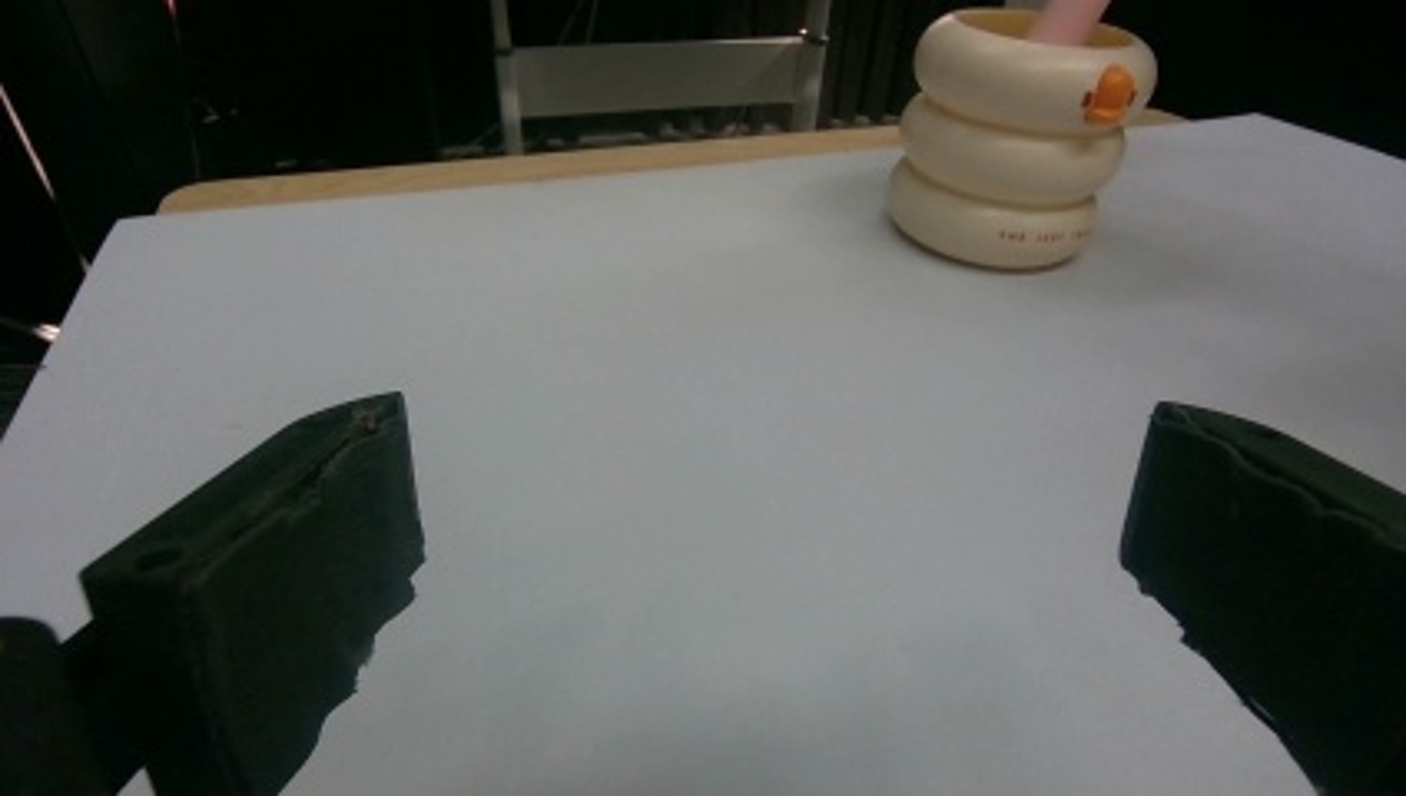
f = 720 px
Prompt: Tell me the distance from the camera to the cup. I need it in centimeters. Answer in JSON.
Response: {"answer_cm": 29.9}

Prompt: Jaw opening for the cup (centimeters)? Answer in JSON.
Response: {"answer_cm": 9.7}

